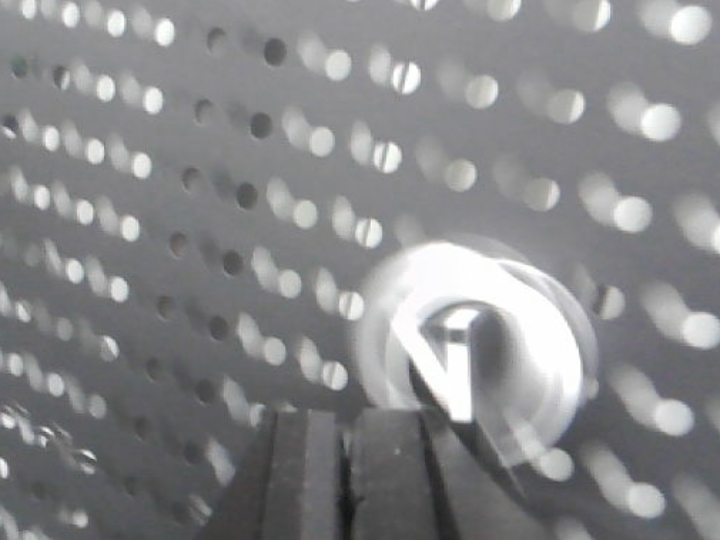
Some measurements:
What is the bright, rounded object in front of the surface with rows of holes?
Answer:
It is a shiny white or silver ring-shaped object with a dark centre, though its exact identity is unclear.
What's the camera's distance to the point at (305,87), in millimeters?
Answer:
158
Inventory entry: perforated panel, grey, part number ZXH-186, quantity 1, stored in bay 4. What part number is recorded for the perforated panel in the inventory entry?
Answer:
ZXH-186
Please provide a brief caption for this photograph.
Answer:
Gripper facing a perforated grey panel
Is it the case that the spot at (464,352) is closer to the camera than the point at (134,426)?
Answer:
Yes
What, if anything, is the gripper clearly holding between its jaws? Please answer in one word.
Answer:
Nothing
